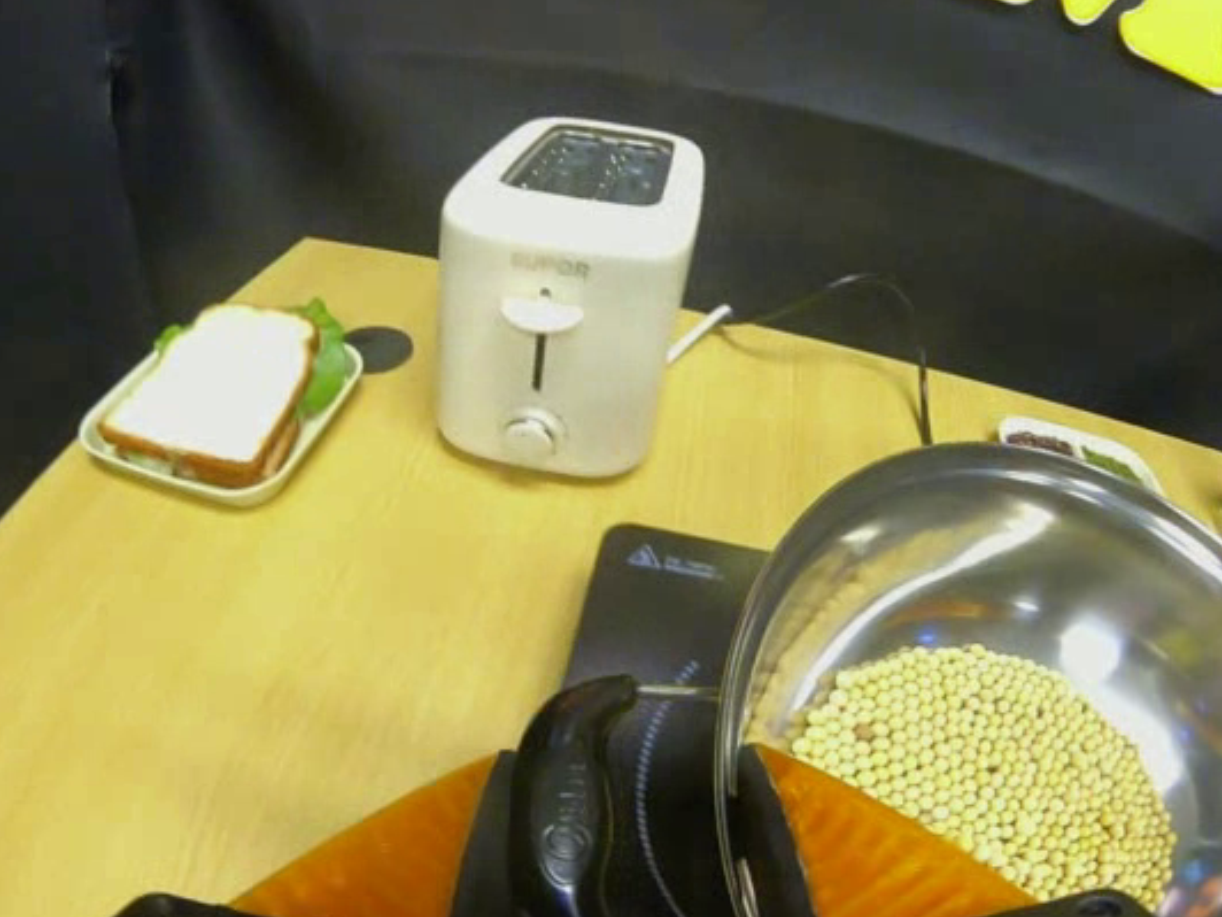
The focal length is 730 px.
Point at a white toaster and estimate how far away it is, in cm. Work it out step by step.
Location: (570, 214)
Endpoints: (440, 271), (678, 314)
Apparent span = √((678 − 440)² + (314 − 271)²) = 242 px
Real span ≈ 11.0 cm
Distance from the camera = focal length × real span / apparent span = 730 × 11.0 / 242 = 33.2 cm
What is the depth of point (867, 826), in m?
0.105
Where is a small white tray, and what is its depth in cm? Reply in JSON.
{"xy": [111, 456], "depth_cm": 29.8}
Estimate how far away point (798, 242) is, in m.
0.612
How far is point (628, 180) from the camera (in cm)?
35.5
